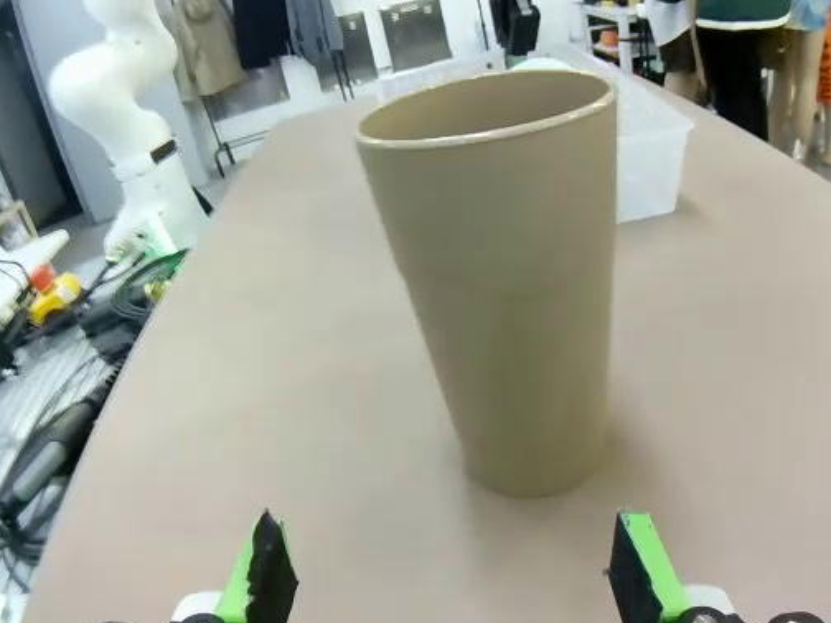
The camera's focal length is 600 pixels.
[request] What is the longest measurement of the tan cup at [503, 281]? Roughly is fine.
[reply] 171 mm
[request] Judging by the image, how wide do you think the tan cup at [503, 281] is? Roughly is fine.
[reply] 71 mm
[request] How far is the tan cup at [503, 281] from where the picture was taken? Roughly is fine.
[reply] 178 mm
